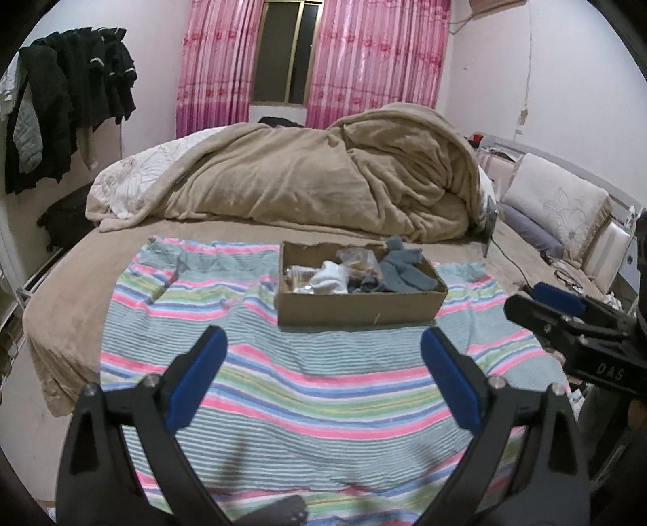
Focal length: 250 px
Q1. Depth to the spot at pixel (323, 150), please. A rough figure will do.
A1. 29 in.

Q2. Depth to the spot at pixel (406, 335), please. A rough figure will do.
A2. 14 in.

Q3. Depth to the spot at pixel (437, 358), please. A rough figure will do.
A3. 4 in.

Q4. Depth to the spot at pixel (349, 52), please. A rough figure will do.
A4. 80 in.

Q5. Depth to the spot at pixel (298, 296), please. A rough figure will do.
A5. 12 in.

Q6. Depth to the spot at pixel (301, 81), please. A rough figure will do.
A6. 93 in.

